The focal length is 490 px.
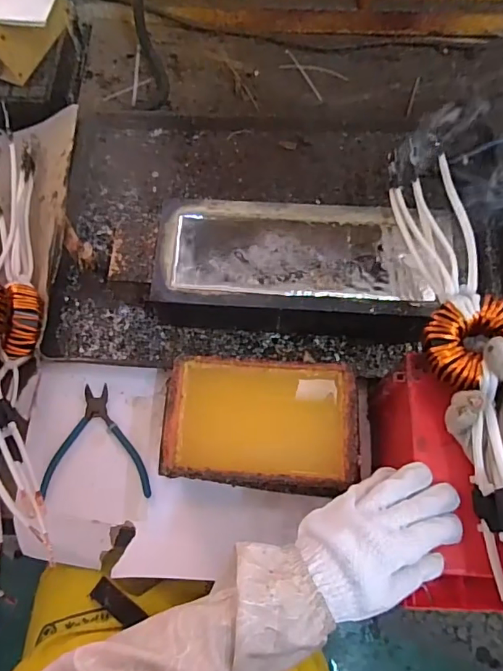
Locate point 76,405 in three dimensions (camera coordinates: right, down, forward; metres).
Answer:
(-0.214, 0.086, 0.576)

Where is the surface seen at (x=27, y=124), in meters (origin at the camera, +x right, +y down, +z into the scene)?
(-0.317, -0.295, 0.692)

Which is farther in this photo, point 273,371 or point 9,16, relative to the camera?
point 9,16

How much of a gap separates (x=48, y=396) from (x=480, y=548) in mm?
481

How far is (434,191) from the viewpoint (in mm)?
577

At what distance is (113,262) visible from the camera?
0.577 meters

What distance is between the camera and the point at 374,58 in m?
0.824

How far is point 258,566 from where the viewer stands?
365mm

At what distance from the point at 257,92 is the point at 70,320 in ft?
1.512

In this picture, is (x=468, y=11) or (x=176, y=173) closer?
(x=176, y=173)

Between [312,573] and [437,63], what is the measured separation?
804 millimetres

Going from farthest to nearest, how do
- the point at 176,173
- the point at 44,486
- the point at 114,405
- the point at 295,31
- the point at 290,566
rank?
the point at 295,31 > the point at 176,173 > the point at 114,405 > the point at 44,486 > the point at 290,566

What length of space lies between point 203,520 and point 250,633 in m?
0.212

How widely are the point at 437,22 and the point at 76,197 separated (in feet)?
2.093

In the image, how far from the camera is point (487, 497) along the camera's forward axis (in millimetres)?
416

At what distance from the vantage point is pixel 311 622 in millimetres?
346

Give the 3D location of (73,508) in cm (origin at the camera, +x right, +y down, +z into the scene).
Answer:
(-20.4, 19.8, 52.9)

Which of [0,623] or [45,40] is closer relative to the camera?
[45,40]

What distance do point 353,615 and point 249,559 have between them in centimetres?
8.9

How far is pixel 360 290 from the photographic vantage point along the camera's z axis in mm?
560

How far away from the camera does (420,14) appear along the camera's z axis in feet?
2.735

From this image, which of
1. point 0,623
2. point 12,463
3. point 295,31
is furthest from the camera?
point 0,623

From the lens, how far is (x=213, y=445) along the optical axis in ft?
1.702
